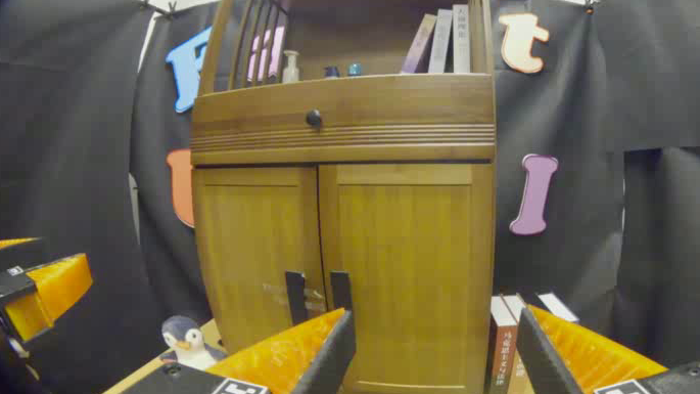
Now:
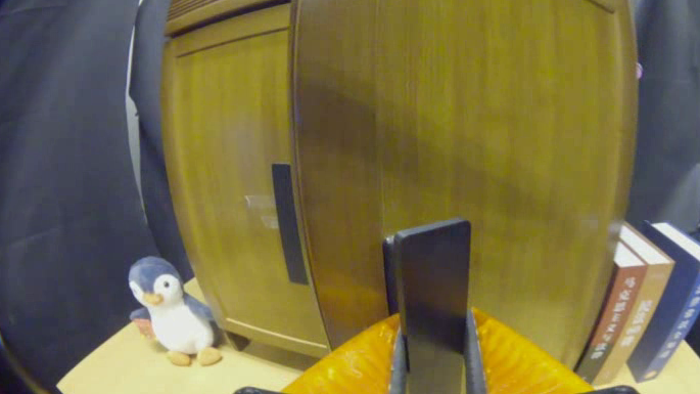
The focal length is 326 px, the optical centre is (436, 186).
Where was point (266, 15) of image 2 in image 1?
[273, 173]
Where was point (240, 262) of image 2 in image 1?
[256, 324]
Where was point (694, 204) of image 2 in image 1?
[611, 267]
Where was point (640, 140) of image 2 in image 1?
[555, 218]
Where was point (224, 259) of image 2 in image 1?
[243, 322]
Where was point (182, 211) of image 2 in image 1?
[211, 288]
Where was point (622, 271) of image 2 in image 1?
[501, 328]
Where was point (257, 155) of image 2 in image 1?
[269, 260]
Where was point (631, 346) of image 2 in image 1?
[524, 377]
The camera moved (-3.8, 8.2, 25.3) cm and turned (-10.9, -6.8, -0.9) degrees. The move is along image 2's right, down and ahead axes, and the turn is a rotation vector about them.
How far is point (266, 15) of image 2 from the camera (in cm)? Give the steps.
Match in image 1: (273, 173)
Lens distortion: too large to triangulate
Depth ≈ 27.9 cm
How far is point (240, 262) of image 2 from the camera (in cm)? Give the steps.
Match in image 1: (256, 324)
Lens distortion: too large to triangulate
Depth ≈ 37.5 cm
